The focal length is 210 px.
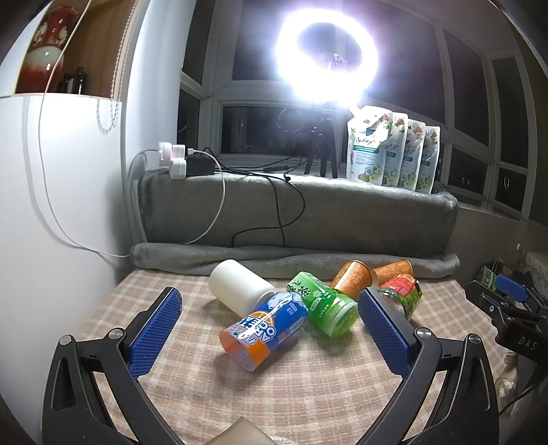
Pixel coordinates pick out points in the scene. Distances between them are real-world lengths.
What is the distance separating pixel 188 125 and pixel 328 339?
1082 millimetres

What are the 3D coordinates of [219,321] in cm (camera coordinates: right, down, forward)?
(-8.1, 14.8, 30.3)

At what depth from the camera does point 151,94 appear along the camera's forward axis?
43.4cm

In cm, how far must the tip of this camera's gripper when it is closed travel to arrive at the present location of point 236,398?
17.8

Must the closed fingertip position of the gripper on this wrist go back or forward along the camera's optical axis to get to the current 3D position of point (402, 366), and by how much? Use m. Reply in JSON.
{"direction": "back", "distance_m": 0.076}

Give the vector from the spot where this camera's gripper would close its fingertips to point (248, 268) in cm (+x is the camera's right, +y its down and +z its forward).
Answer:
(-4.4, 4.6, 28.8)

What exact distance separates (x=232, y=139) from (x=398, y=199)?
97.2 cm

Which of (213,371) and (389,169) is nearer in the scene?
(213,371)

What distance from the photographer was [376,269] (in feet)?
1.242

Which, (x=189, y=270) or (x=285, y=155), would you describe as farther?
(x=285, y=155)

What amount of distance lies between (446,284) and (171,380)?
0.602 metres

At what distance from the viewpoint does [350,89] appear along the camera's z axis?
415 millimetres

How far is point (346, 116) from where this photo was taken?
0.984m

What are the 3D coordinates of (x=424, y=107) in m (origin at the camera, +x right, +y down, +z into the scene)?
(1.024, -0.798, 0.950)

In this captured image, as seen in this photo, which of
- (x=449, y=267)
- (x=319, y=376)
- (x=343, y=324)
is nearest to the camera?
(x=319, y=376)

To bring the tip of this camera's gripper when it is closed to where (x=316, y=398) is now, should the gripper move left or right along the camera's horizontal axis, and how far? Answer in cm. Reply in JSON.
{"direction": "right", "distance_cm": 5.6}

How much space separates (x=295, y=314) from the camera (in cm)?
26.6

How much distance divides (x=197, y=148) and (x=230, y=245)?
2.588 feet

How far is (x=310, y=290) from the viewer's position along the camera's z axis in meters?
0.313

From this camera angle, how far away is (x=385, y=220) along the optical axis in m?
0.427

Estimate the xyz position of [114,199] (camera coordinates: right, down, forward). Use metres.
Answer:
(-0.359, -0.066, 0.386)

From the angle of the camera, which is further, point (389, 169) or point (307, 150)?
point (307, 150)

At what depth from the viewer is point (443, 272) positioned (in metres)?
0.396

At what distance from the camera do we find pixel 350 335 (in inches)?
11.32

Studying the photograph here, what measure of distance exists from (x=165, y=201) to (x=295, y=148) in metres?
0.896

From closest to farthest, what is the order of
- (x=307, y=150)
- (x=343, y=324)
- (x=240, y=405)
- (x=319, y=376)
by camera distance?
(x=240, y=405) < (x=319, y=376) < (x=343, y=324) < (x=307, y=150)

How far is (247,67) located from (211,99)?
0.904 feet
